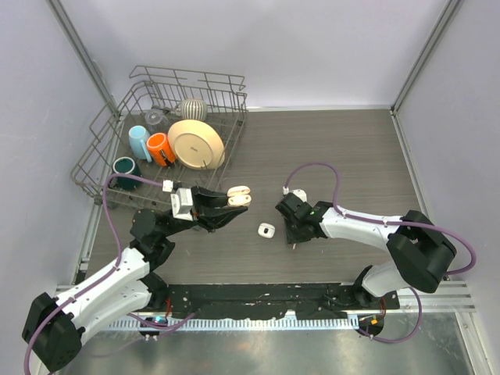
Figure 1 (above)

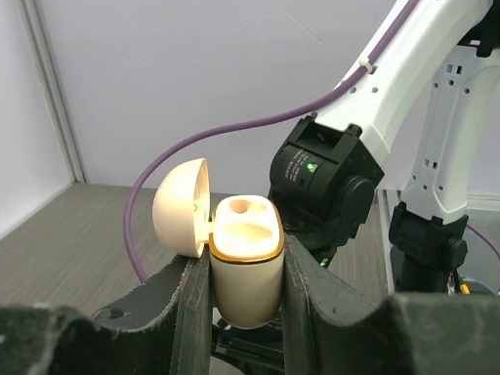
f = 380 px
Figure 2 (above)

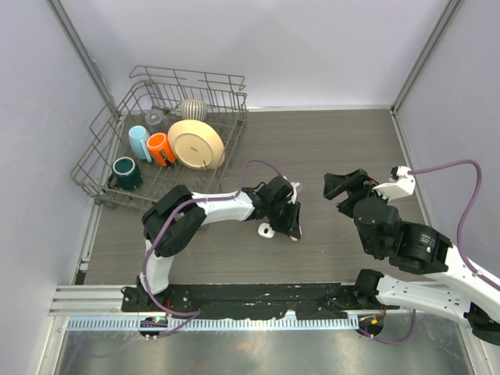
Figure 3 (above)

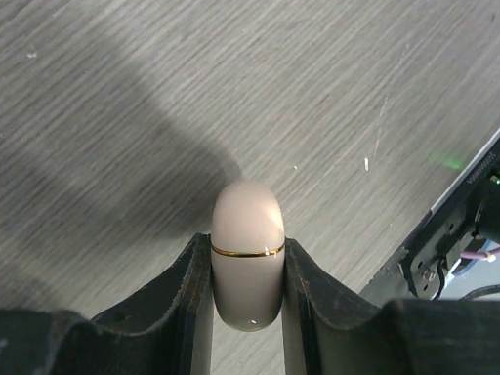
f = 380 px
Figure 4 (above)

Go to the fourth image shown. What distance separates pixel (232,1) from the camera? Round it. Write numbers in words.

thirteen centimetres

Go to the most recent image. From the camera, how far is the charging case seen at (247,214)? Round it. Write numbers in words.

eleven centimetres

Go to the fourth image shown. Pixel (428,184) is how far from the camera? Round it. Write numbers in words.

twenty-six centimetres

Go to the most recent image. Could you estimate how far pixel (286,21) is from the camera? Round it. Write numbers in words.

fourteen centimetres

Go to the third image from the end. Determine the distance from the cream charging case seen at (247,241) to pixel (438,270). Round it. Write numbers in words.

forty-four centimetres

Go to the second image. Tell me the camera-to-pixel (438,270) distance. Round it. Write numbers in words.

forty-seven centimetres

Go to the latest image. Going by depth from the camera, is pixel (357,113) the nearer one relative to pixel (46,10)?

no

